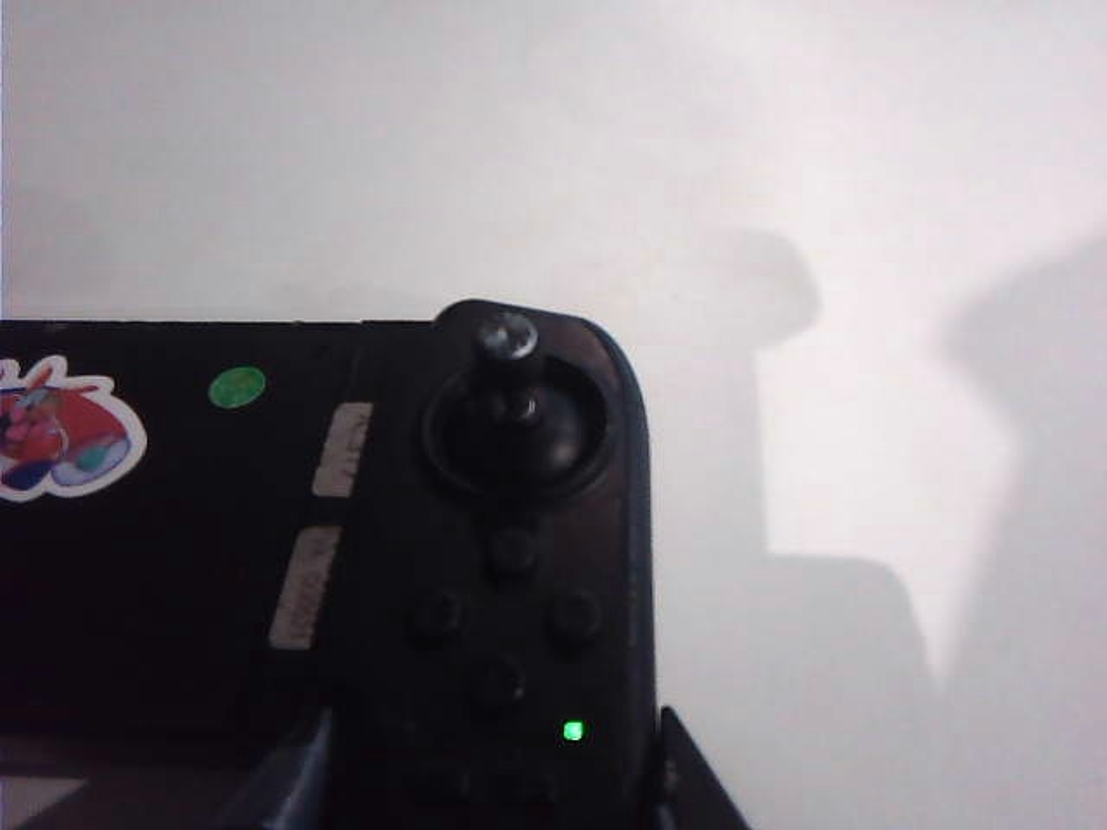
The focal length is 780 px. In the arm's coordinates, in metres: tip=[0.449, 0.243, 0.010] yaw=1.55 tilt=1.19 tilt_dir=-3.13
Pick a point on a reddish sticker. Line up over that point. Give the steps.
Reddish sticker: pixel (71, 440)
Going straight down, the gripper lands at: (490, 718)
Gap right in the image ≈ -0.078 m
Gap up in the image ≈ 0.049 m
Image right, in the arm's axes = (cos(yaw), sin(yaw)) = (cos(1.55), sin(1.55)) = (0.021, 1.000)
Image up, in the arm's axes = (-sin(yaw), cos(yaw)) = (-1.000, 0.021)
Move = gap right × image right + gap up × image up = -0.078 × (0.021, 1.000) + 0.049 × (-1.000, 0.021) = (-0.051, -0.077) m
Target = tip + move = (0.449, 0.243) + (-0.051, -0.077) = (0.398, 0.166) m
Distance to move = √((-0.051)² + (-0.077)²) = 0.092 m
Lined up before moving (within 0.02 m)? 0.092 ≥ 0.02, so no
